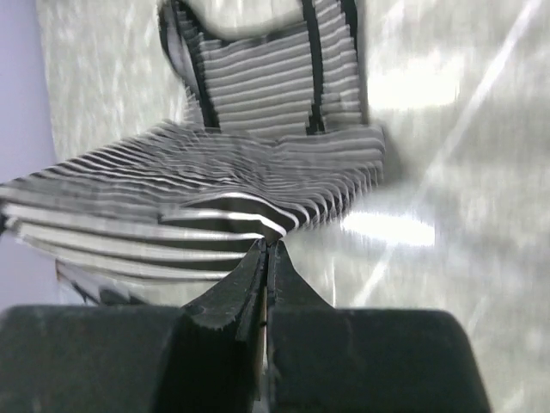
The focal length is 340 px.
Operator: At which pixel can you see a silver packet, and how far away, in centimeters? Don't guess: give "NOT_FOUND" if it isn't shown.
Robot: NOT_FOUND
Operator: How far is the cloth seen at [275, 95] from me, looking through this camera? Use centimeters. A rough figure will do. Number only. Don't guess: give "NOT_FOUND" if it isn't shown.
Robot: 31
